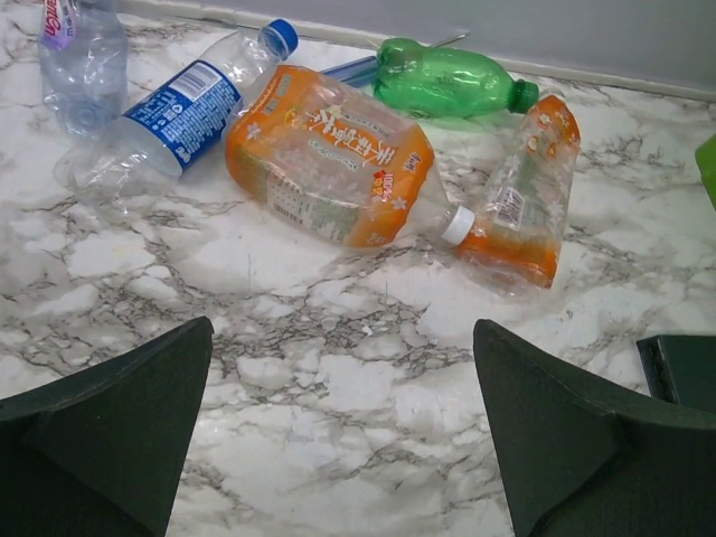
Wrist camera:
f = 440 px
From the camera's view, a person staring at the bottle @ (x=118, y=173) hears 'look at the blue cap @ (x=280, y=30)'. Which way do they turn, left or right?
Right.

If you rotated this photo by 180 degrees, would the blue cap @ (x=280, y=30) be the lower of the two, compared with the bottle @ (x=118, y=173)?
Yes.

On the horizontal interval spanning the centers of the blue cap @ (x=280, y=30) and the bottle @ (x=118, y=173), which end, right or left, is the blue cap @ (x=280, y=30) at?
Right.

